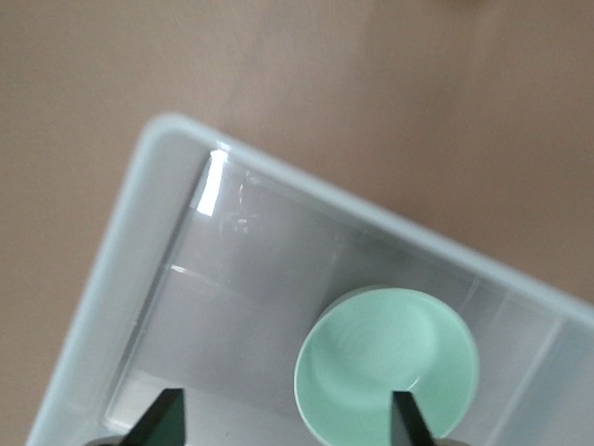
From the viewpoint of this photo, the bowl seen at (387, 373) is 31.5 cm away.
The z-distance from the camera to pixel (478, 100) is 28.9 cm.
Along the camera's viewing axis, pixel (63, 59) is 27.5 cm out.
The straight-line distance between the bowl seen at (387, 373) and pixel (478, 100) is 20.6 cm.
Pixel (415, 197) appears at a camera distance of 29.7 cm.
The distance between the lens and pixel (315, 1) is 27.6 cm.
